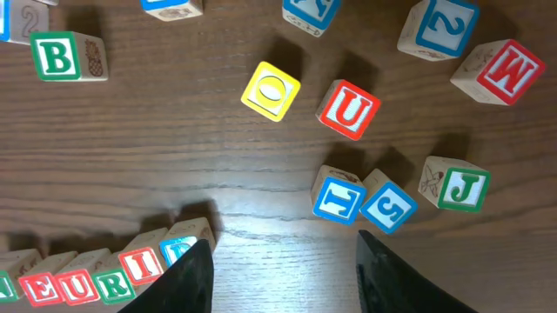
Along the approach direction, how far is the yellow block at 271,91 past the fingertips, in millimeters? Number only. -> 110
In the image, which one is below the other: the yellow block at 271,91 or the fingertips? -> The fingertips
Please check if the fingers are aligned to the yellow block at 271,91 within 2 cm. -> No
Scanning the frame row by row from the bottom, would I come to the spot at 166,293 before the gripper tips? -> Yes
